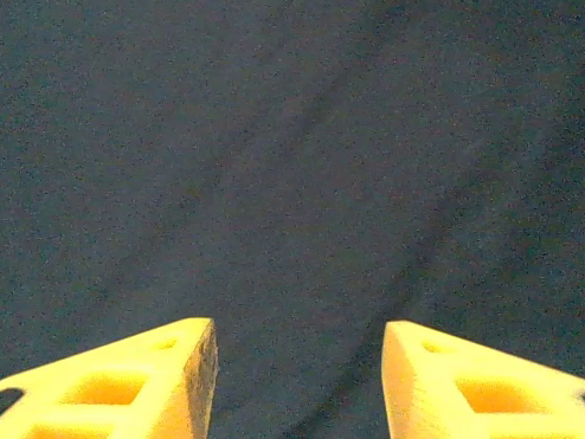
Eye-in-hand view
Q1. How far in front of the end effector tip, along its axis, is the black cloth at pixel x=304, y=121?
[1] 6.3 inches
[2] 13.5 inches
[3] 9.3 inches
A1. 1

